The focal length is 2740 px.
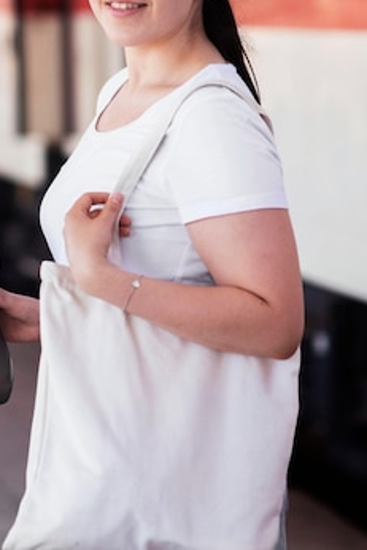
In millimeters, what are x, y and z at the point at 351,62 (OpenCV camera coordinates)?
(509, -641, 8275)

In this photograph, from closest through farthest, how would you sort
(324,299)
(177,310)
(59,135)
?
(177,310) → (324,299) → (59,135)

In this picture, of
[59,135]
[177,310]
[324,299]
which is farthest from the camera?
[59,135]

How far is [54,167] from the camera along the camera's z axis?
1352cm

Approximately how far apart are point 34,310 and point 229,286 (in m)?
0.49

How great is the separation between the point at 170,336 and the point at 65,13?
10.0 metres

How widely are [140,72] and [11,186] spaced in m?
13.4

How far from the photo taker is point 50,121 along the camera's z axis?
13449mm

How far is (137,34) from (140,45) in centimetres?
5

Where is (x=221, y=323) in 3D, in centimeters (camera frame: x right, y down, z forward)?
(5, 6, 345)

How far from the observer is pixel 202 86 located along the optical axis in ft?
11.7

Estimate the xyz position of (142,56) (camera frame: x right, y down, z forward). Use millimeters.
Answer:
(-57, -299, 3749)

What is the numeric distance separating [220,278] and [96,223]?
0.18m

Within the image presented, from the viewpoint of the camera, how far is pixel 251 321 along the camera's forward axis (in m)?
3.45

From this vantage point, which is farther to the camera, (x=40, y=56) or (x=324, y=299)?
(x=40, y=56)

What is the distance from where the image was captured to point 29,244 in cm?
1594

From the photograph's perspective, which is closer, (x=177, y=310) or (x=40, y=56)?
(x=177, y=310)

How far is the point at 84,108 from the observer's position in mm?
12755

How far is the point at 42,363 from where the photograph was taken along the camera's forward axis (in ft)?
11.8

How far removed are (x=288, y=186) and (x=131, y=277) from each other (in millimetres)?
5544

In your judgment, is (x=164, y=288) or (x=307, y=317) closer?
(x=164, y=288)

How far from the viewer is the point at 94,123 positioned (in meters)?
3.83

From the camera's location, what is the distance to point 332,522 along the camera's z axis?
8.83 metres
